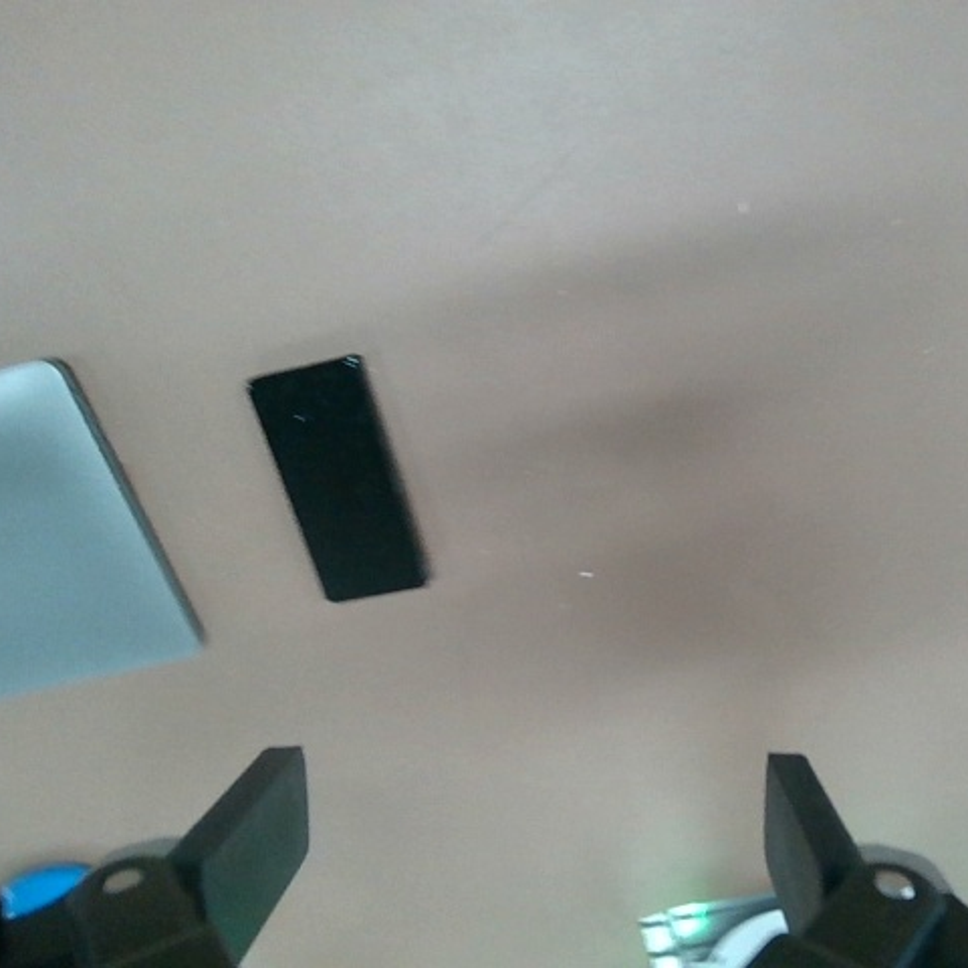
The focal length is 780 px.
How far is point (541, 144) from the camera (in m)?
0.43
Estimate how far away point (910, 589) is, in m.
0.54
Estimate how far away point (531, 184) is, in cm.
43.4
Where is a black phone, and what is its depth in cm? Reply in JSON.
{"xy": [319, 418], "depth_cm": 47.9}
